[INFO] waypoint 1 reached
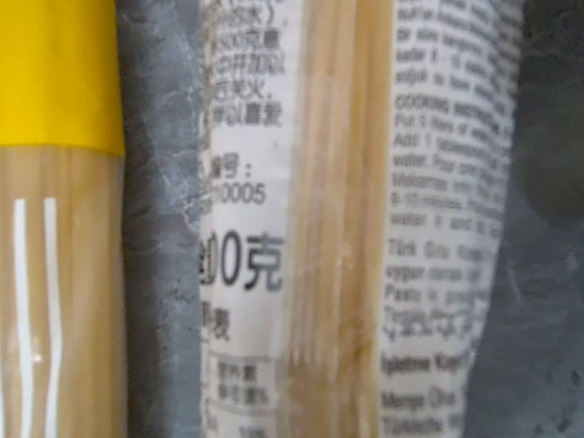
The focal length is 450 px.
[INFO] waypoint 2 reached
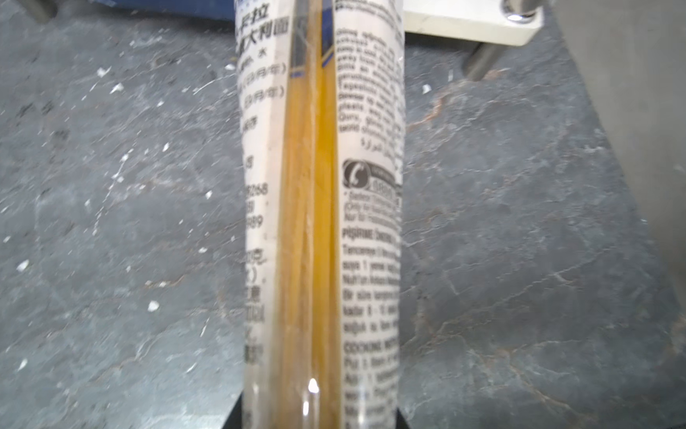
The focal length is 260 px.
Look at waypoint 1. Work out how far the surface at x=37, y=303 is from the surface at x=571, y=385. 12.1 centimeters
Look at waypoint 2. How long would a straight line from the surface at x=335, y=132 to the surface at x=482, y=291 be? 23.0 centimeters
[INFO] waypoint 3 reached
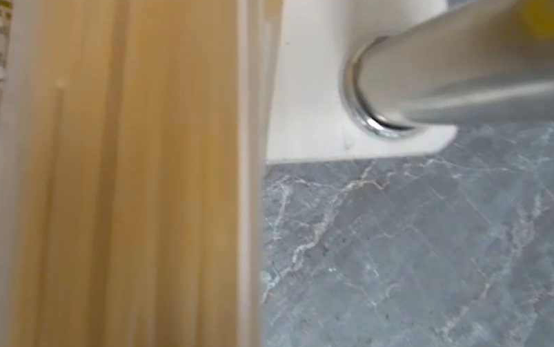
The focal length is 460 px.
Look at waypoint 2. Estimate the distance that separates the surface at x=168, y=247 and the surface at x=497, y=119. 34.5 centimeters
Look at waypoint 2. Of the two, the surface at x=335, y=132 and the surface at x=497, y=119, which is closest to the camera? the surface at x=335, y=132
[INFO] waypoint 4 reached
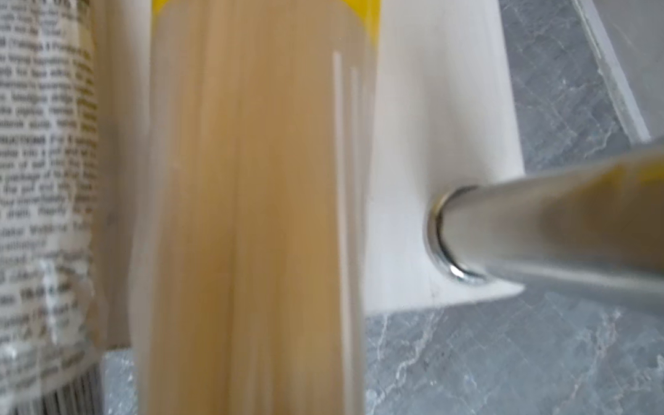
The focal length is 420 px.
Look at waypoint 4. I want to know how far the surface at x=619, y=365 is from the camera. 22.8 centimeters
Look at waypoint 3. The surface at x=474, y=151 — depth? 25.0 centimeters
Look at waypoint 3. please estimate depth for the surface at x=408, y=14 16.0 centimeters
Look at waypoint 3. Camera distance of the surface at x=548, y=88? 10.4 centimeters
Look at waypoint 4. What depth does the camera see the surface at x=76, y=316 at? 9.3 centimeters
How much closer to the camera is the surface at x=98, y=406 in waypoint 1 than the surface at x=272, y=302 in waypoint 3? 12.2 centimeters
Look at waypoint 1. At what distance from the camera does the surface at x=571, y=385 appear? 10.2 centimeters
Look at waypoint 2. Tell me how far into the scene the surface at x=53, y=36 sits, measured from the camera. 24.6 centimeters
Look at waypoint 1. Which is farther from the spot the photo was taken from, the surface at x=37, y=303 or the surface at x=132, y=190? the surface at x=132, y=190
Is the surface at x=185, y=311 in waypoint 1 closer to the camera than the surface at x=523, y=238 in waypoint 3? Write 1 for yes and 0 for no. 1
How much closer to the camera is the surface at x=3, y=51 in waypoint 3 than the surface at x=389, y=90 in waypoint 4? 4.3 centimeters
